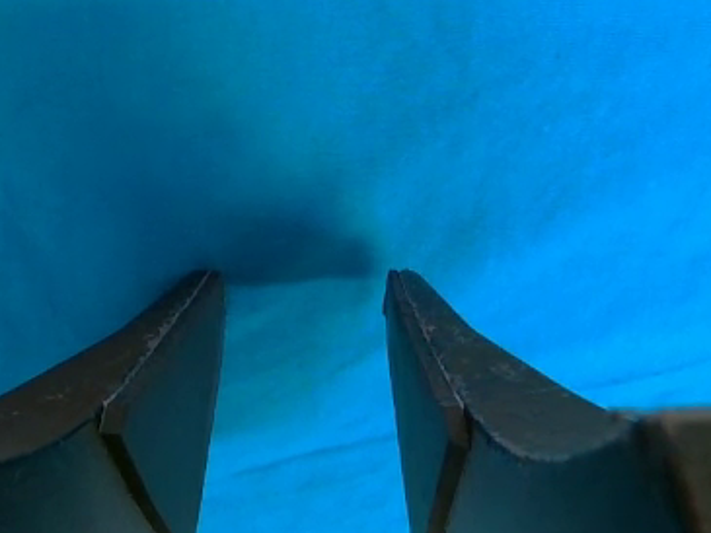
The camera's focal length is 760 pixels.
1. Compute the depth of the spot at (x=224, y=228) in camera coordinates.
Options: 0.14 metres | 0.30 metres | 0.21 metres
0.14 metres
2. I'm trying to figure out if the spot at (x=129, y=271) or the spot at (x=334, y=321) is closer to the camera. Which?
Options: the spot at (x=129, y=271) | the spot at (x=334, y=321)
the spot at (x=129, y=271)
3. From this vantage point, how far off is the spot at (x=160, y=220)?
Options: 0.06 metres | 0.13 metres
0.13 metres
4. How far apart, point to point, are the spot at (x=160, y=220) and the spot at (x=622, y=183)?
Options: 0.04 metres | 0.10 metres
0.10 metres
